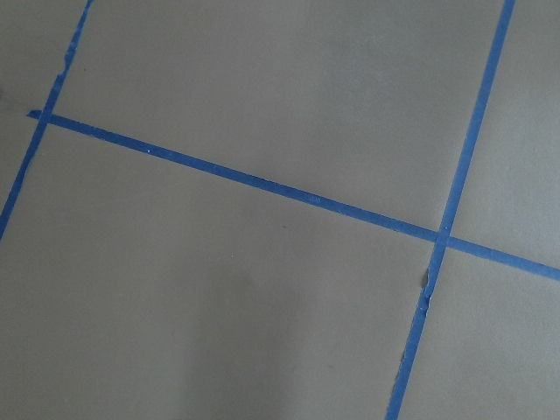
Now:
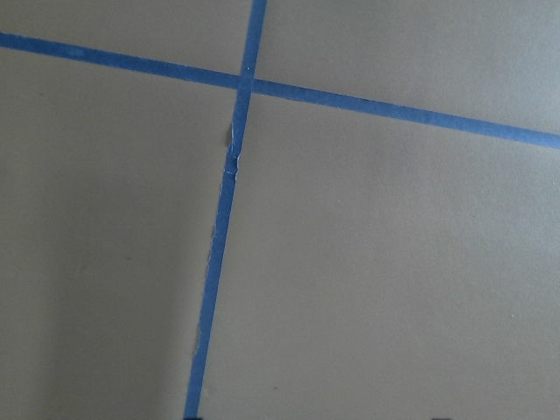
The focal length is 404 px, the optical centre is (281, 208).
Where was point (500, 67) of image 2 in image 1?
out of view
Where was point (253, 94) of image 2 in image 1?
[447, 248]
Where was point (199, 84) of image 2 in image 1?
[405, 235]
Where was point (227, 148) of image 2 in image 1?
[421, 288]
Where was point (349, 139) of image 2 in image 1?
[525, 295]
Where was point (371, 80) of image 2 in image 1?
[548, 249]
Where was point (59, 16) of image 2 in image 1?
[307, 172]
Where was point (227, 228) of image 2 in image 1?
[414, 355]
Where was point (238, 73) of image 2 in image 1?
[437, 230]
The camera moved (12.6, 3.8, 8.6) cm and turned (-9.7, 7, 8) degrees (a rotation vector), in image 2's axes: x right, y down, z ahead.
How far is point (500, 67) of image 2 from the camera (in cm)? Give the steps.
Same point in image 1: out of view, so can't triangulate
Estimated depth ≈ 30.8 cm
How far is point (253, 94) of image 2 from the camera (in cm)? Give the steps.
Same point in image 1: (447, 248)
Lens distortion: small
Without the rotation = (447, 248) rotated by (9.7, -7, -8) degrees = (391, 160)
Shift in x = 391 - 253 = 138 px
Pixels from centre = 391 - 281 = 110 px
Depth = (focal length · move right - pixels from centre · move ahead) / shift = (404 · 12.6 - 110 · 8.6) / 138 = (5090.4 - 946) / 138 = 4144.4 / 138 = 30.0 cm
